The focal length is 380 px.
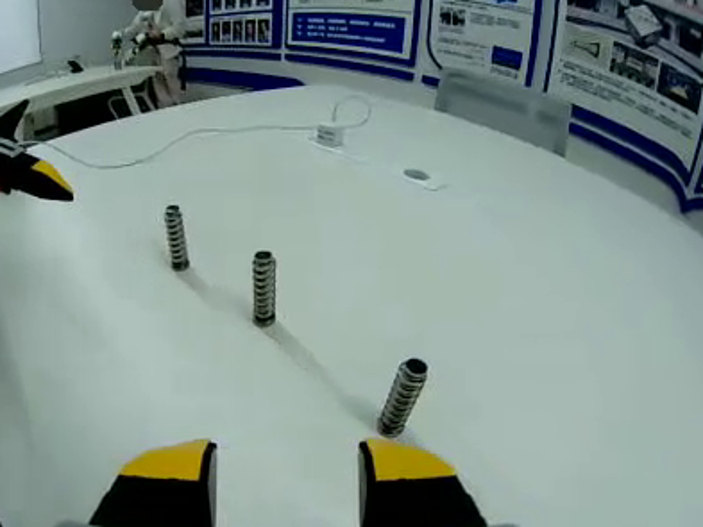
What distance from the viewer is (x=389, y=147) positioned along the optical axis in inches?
26.15

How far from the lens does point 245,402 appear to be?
8.24 inches

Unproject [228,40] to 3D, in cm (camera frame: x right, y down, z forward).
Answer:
(-111.7, -219.9, 307.0)

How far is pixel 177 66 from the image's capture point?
221.6 cm

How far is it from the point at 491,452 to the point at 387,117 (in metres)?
0.848

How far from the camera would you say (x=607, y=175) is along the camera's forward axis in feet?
5.706

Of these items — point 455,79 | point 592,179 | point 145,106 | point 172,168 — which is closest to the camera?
point 172,168

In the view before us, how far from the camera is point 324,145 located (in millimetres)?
617

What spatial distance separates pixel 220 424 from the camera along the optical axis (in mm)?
193

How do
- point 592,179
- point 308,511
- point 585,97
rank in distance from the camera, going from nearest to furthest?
point 308,511, point 592,179, point 585,97

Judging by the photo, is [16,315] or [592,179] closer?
[16,315]

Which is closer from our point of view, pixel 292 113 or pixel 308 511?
pixel 308 511

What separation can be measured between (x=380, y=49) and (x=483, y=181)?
2.136m

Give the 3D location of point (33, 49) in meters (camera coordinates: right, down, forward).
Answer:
(-3.343, -2.434, 2.500)

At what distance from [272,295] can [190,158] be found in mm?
384

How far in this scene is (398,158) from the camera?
619mm

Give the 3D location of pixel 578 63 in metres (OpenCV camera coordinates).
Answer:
(1.278, -1.055, 1.560)

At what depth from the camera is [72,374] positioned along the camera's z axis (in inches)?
7.64

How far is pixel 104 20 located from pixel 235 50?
1.891 m

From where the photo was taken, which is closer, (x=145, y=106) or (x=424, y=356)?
(x=424, y=356)

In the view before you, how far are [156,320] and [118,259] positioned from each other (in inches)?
3.92

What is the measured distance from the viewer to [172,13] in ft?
6.562

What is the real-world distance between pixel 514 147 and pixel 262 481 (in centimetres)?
91.3
